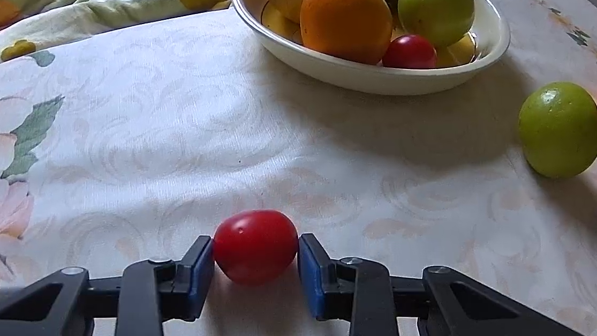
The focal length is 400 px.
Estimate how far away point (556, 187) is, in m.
0.177
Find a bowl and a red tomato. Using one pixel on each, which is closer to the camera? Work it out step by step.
Bowl: pixel (490, 30), depth ~ 23.9 cm
Red tomato: pixel (255, 243), depth ~ 13.6 cm
Compare the depths: 13.6 < 23.9
Closer: red tomato
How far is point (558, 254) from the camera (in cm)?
15.2
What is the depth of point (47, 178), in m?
0.197
